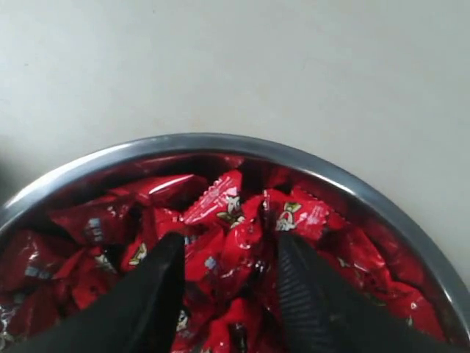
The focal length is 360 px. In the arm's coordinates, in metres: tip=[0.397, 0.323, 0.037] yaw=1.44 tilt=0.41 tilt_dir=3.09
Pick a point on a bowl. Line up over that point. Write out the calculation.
Bowl: pixel (221, 140)
Spot straight below the gripper: (233, 243)
Gap right in the picture: about -0.005 m
Gap up in the picture: about 0.041 m
Picture right, in the arm's axes = (cos(yaw), sin(yaw)) = (cos(1.44), sin(1.44)) = (0.130, 0.991)
Picture up, in the arm's axes = (-sin(yaw), cos(yaw)) = (-0.991, 0.130)
Move = gap right * picture right + gap up * picture up = -0.005 * (0.130, 0.991) + 0.041 * (-0.991, 0.130) = (-0.041, 0.000) m
Goal = tip + move = (0.397, 0.323) + (-0.041, 0.000) = (0.356, 0.323) m
Distance to move = sqrt((-0.041)^2 + 0.000^2) = 0.041 m
Lined up already (within 0.02 m)? 0.041 >= 0.02, so no
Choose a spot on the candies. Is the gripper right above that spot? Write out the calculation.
Candies: pixel (224, 213)
Spot straight below the gripper: (233, 243)
Gap right in the picture: about -0.005 m
Gap up in the picture: about 0.012 m
Picture right, in the arm's axes = (cos(yaw), sin(yaw)) = (cos(1.44), sin(1.44)) = (0.130, 0.991)
Picture up, in the arm's axes = (-sin(yaw), cos(yaw)) = (-0.991, 0.130)
Move = gap right * picture right + gap up * picture up = -0.005 * (0.130, 0.991) + 0.012 * (-0.991, 0.130) = (-0.013, -0.003) m
Goal = tip + move = (0.397, 0.323) + (-0.013, -0.003) = (0.384, 0.320) m
Distance to move = sqrt((-0.013)^2 + (-0.003)^2) = 0.013 m
Lined up (within 0.02 m)? 0.013 < 0.02, so yes
